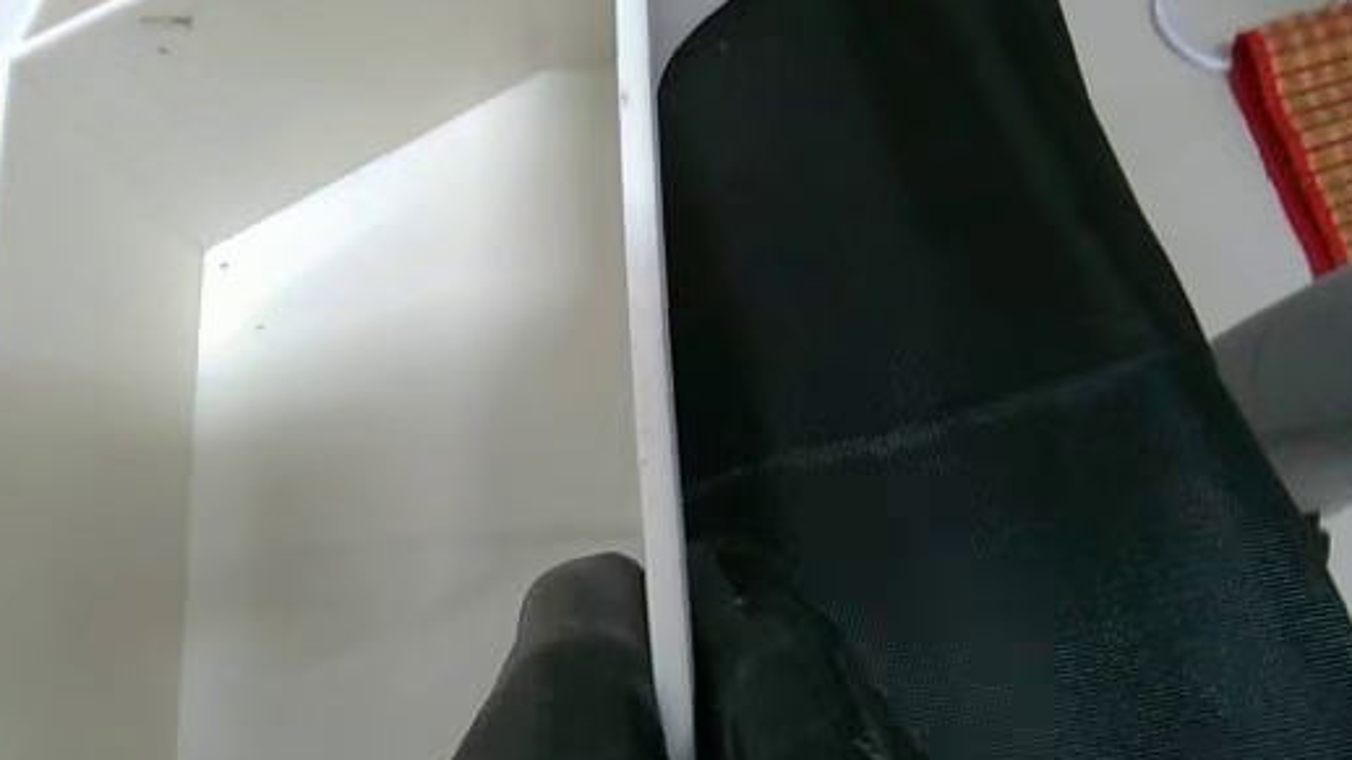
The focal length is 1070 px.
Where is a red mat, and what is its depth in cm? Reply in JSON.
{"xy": [1324, 116], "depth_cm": 83.6}
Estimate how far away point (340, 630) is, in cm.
14.5
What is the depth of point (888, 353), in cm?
13.4
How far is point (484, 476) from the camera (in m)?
0.141
